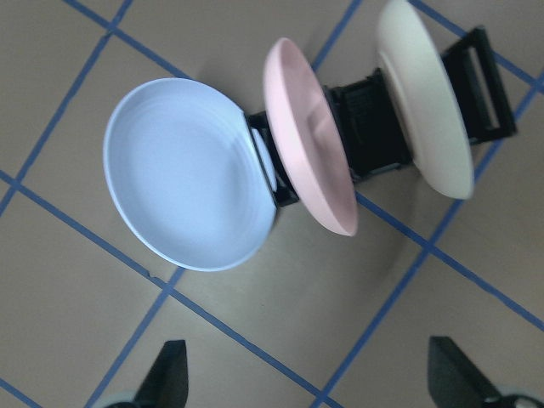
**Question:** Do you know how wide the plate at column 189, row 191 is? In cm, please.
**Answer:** Roughly 16.4cm.

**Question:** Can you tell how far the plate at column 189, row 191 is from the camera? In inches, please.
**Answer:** Somewhere near 17.9in.

